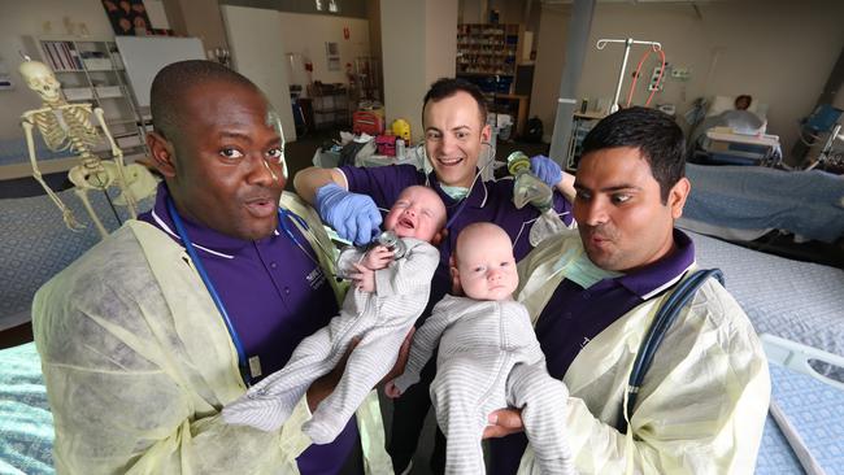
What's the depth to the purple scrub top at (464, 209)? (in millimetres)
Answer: Roughly 1105 mm.
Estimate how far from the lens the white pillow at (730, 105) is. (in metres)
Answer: Estimated at 3.495 m.
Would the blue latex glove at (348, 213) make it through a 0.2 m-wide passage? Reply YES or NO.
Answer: YES
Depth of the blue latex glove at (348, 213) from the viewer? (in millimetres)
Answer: 892 mm or so.
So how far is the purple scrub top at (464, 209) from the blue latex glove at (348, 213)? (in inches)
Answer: Just about 13.4 in.
